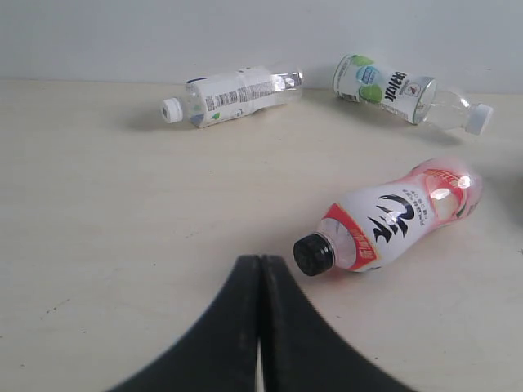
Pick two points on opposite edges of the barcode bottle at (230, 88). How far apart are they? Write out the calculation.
Real size ~ 6.1 cm
Endpoints: (226, 72), (237, 117)
Apparent size = sqrt((237 - 226)**2 + (117 - 72)**2) = 46 px
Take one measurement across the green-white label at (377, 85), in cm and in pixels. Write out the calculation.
Real size ~ 14.7 cm
Endpoints: (336, 71), (430, 103)
Apparent size = sqrt((430 - 336)**2 + (103 - 71)**2) = 99 px
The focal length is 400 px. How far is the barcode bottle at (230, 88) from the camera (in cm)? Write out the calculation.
Depth = focal length * real size / apparent size = 400 * 6.1 / 46 = 53.0 cm
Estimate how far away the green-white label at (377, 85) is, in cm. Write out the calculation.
Depth = focal length * real size / apparent size = 400 * 14.7 / 99 = 59.4 cm
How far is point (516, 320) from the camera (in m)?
0.329
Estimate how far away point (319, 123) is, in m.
0.586
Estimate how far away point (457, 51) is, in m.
0.675
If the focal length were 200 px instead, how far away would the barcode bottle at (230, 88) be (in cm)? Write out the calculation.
Depth = focal length * real size / apparent size = 200 * 6.1 / 46 = 26.5 cm
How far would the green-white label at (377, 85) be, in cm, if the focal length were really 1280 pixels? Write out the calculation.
Depth = focal length * real size / apparent size = 1280 * 14.7 / 99 = 190.1 cm
